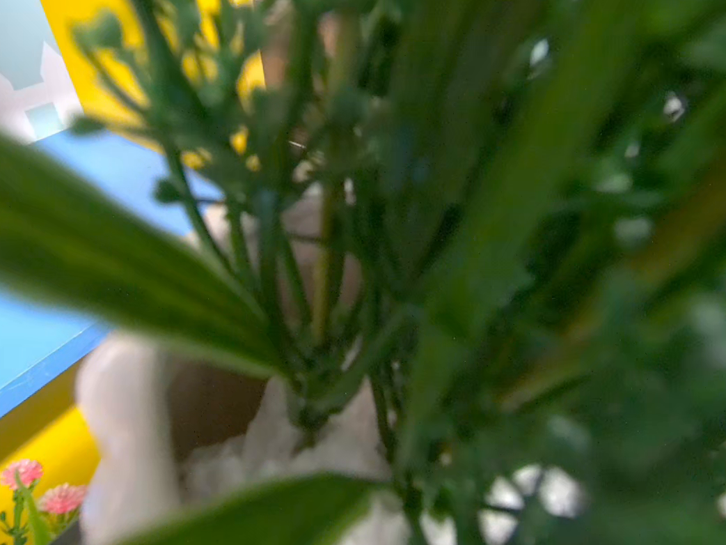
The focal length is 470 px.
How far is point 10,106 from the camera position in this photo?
1.579 ft

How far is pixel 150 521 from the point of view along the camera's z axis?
0.196 ft

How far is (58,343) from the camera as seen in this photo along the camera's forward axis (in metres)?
0.203

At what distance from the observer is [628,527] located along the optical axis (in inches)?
1.85
